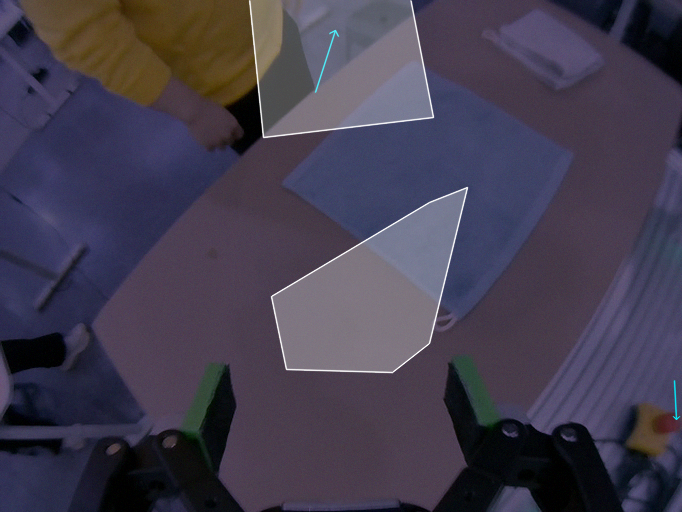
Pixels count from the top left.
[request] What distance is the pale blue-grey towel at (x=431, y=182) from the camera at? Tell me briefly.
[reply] Close to 567 mm.
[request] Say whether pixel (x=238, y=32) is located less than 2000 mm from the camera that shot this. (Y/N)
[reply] Y
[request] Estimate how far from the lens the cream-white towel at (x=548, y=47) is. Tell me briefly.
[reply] 598 mm from the camera.
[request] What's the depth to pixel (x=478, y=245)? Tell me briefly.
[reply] The depth is 522 mm.
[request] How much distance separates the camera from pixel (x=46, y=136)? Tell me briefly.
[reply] Looks like 2178 mm.
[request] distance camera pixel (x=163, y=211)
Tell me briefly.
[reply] Pixel (x=163, y=211) sits about 1725 mm away.
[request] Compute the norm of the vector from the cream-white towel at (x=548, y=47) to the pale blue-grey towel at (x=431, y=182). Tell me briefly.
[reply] Estimated: 407 mm.
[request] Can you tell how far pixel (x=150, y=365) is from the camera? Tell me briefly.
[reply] 545 mm from the camera.
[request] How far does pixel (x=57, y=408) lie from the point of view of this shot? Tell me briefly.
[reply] Estimated at 1502 mm.
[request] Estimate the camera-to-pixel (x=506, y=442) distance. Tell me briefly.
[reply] 89 mm.
